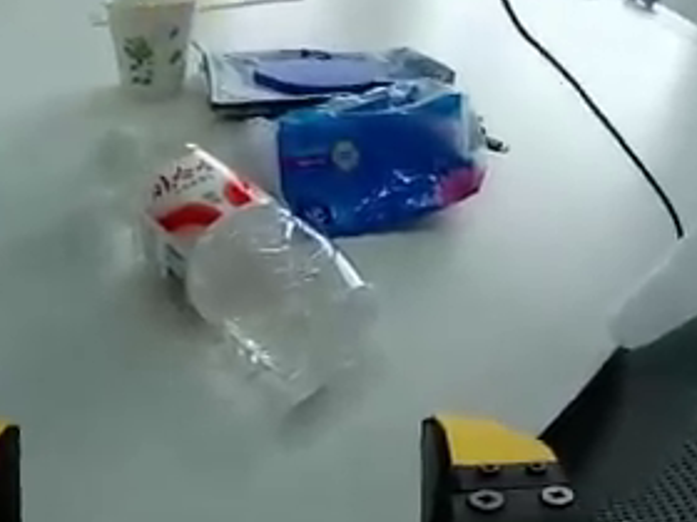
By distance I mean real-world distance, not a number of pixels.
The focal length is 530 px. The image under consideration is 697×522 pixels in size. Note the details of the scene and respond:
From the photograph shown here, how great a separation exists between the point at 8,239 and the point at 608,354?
34.0 cm

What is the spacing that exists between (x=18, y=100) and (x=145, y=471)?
1.113 ft

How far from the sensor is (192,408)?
8.03 inches

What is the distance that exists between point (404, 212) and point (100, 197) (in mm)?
182

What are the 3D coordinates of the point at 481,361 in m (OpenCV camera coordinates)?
(0.067, 0.050, 0.251)

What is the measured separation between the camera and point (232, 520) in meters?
0.173

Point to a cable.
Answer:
(526,36)

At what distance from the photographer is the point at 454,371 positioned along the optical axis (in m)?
0.244

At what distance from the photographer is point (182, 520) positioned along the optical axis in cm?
16.9

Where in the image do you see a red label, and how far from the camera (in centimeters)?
(197,215), 21.2 centimeters

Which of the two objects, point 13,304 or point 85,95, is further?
point 85,95

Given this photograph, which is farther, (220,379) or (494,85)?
(494,85)

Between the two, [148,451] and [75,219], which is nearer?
[148,451]

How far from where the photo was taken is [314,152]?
302 mm

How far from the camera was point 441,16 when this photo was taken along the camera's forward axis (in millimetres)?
695

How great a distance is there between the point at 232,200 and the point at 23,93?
0.292m

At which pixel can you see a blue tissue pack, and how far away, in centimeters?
(382, 160), 31.8 centimeters

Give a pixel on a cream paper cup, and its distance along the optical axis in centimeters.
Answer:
[150, 38], 34.6 centimeters

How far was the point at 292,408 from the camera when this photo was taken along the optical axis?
0.702 feet

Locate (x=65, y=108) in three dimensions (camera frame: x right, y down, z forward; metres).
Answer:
(-0.220, -0.120, 0.358)

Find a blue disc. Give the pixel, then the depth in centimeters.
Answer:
(319, 75), 42.3 centimeters

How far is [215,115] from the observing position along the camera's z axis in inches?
14.94
